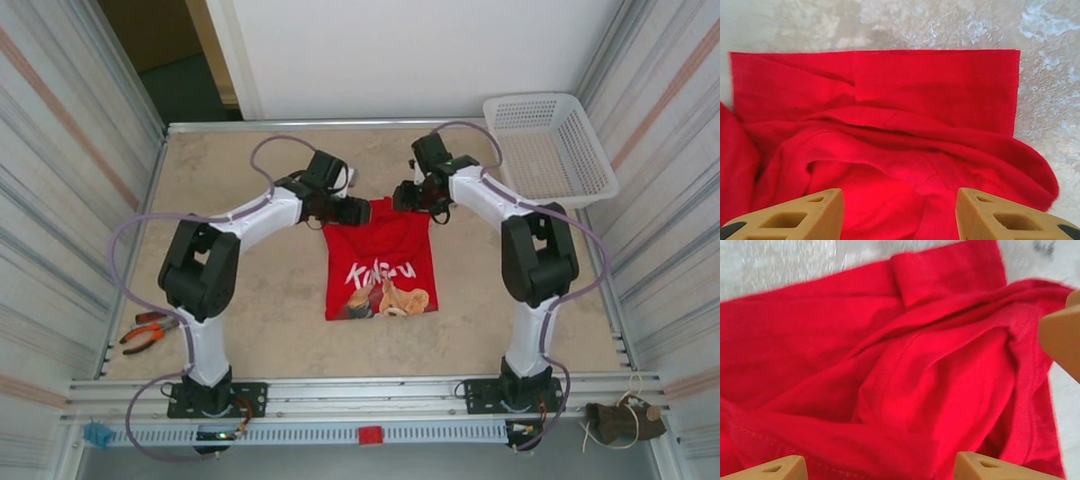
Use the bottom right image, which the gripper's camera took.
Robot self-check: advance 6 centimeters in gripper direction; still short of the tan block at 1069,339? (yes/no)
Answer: no
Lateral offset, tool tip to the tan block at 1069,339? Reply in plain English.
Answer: The lateral move that lines the hand up with the tan block at 1069,339 is 3.1 inches right.
